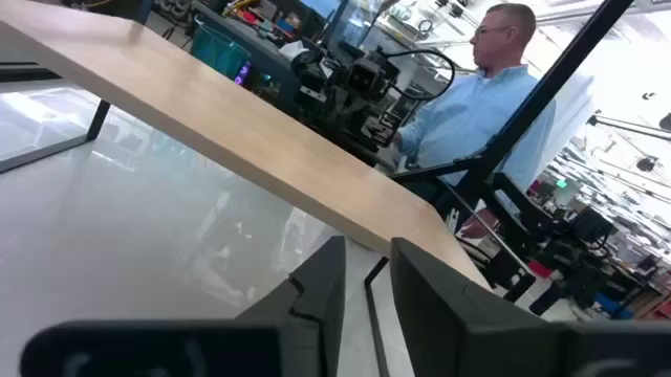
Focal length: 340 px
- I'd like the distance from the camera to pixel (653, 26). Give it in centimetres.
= 287.1
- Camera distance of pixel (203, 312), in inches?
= 10.2
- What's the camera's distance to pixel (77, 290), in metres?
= 0.217
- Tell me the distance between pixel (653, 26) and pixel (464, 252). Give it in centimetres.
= 389.4
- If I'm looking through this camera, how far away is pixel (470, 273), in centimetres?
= 28.0
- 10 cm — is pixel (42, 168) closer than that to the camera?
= No.
